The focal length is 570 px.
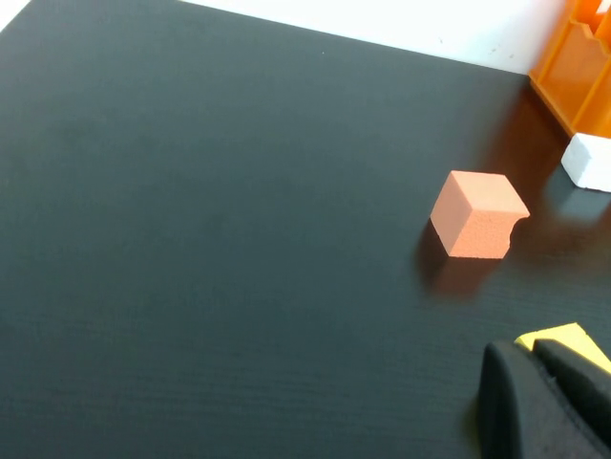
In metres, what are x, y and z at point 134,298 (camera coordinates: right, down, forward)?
(-0.078, 0.028, 0.270)

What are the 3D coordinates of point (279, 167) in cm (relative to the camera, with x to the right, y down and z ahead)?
(-1.5, -4.6, 37.5)

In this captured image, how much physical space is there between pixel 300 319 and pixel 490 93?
1.166ft

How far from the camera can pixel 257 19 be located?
1.800 feet

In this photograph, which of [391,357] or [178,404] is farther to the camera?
[391,357]

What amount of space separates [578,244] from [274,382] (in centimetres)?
24.1

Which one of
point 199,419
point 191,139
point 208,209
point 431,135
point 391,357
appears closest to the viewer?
point 199,419

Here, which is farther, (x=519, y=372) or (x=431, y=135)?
(x=431, y=135)

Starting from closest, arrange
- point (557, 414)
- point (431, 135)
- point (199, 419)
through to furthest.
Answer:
point (557, 414), point (199, 419), point (431, 135)

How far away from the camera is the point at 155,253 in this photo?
0.294 m

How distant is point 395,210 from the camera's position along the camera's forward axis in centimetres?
36.7

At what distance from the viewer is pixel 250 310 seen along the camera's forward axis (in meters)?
0.279

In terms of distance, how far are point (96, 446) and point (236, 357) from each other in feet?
0.221

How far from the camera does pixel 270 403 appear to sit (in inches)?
9.60

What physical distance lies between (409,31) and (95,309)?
0.427 metres

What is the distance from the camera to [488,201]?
1.075ft

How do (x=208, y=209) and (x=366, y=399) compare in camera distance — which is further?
(x=208, y=209)

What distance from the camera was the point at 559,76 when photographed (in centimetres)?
53.1

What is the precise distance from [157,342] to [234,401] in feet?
0.144

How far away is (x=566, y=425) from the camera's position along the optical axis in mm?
80

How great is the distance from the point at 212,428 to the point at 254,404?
2.0 cm

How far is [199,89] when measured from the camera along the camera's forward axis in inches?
16.87

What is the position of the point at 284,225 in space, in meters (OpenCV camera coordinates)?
(-0.010, -0.007, 0.332)
